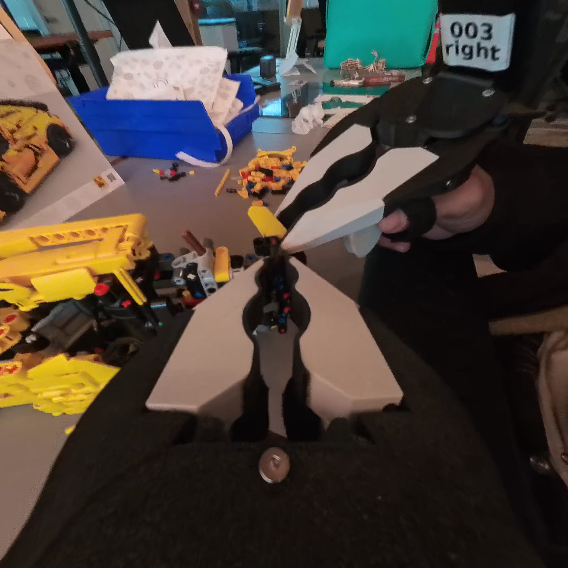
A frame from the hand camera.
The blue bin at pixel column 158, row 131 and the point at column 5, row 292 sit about 46 cm from each other.
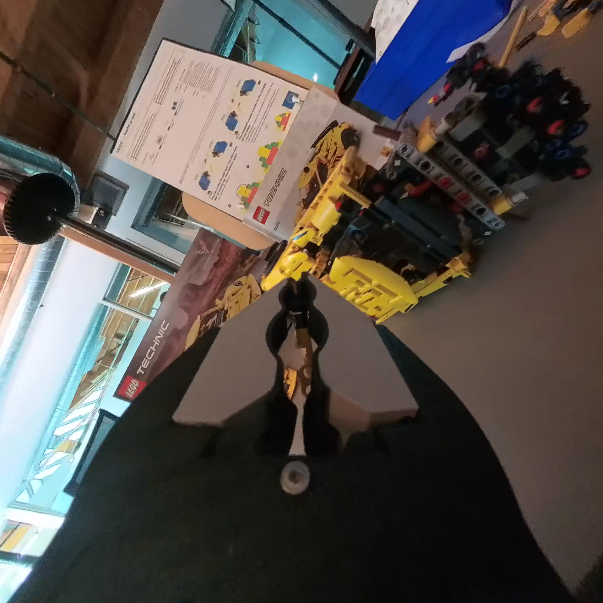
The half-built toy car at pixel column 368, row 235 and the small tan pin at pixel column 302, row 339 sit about 10 cm from each other.
